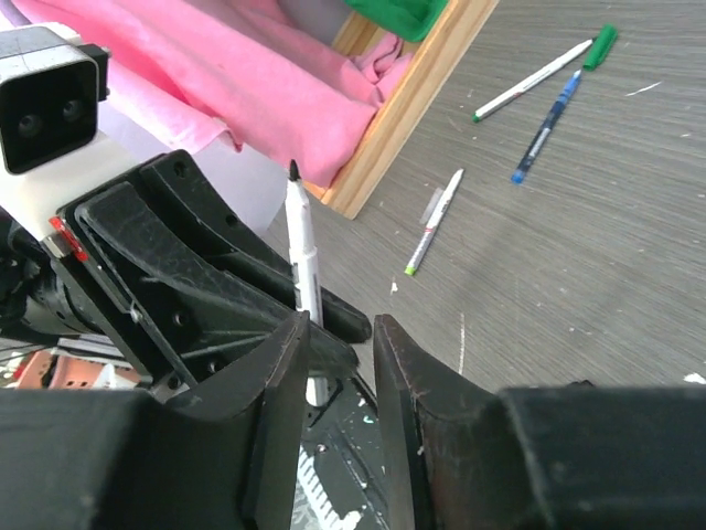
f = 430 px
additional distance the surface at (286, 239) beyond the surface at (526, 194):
0.284 meters
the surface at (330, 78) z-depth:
0.603 meters
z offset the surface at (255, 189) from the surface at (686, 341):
0.479 meters
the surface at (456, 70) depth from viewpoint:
0.537 meters
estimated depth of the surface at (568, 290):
0.352 meters
